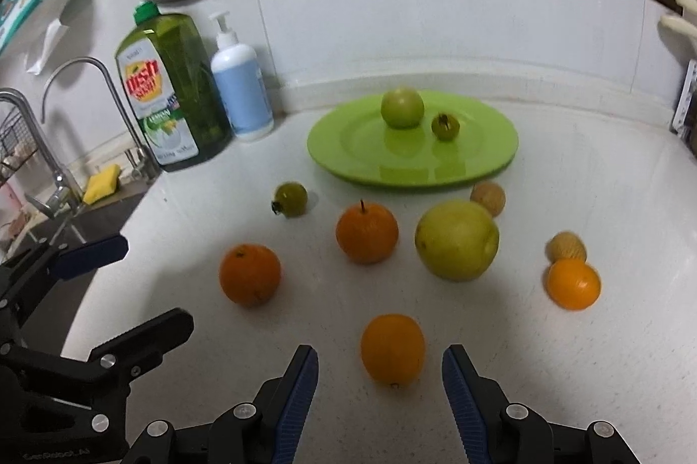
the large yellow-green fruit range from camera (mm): 169
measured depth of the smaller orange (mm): 144
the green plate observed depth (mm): 266
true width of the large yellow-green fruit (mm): 50
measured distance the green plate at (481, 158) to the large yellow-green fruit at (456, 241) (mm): 141
